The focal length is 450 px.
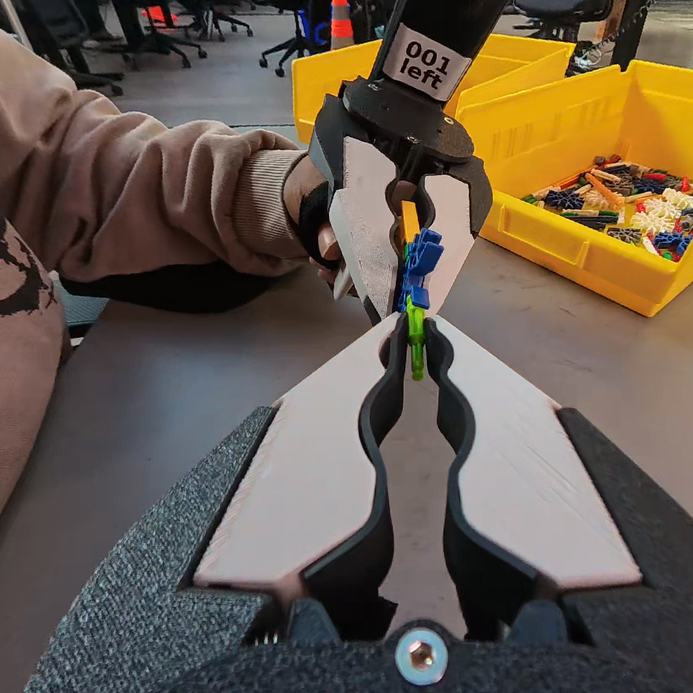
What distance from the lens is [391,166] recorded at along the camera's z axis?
0.21 m

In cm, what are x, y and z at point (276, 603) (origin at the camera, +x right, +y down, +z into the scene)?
(-0.9, 3.5, 6.3)

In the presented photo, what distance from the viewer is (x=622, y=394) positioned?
0.827 feet

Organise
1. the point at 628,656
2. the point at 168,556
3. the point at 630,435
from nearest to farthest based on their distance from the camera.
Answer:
the point at 628,656
the point at 168,556
the point at 630,435

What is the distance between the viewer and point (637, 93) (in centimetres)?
47.0

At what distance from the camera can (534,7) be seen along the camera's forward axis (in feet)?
9.78

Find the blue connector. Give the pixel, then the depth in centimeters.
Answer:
[421, 260], 14.9 centimeters

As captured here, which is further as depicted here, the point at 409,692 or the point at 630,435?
the point at 630,435

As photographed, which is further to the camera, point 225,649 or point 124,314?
point 124,314

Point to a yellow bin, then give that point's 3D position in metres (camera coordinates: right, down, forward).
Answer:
(657, 156), at (0.359, -0.216, 0.474)

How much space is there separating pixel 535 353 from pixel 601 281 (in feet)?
0.29

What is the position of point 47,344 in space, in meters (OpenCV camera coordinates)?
(-0.176, 0.001, 0.312)

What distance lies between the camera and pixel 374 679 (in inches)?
1.89

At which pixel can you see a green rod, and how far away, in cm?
(415, 342), 13.5 cm

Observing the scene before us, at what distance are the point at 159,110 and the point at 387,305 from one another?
3.76 m

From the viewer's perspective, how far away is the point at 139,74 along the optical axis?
13.405 feet

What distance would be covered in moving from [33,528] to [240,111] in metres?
3.47

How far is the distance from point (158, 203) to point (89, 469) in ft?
0.62

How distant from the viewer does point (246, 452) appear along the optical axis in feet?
0.29

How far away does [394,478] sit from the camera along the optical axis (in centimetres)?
23.1
